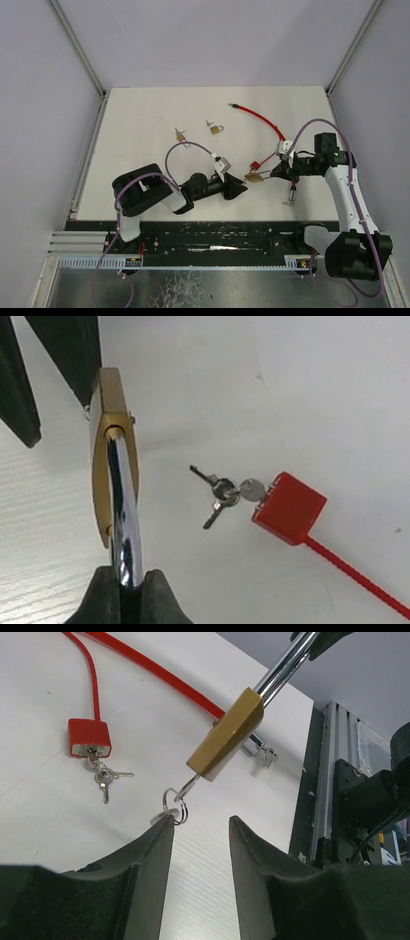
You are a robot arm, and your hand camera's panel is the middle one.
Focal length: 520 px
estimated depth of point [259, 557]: 32 cm.
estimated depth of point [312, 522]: 31 cm.
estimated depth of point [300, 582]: 32 cm.
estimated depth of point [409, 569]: 33 cm.
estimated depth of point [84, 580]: 29 cm.
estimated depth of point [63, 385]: 32 cm.
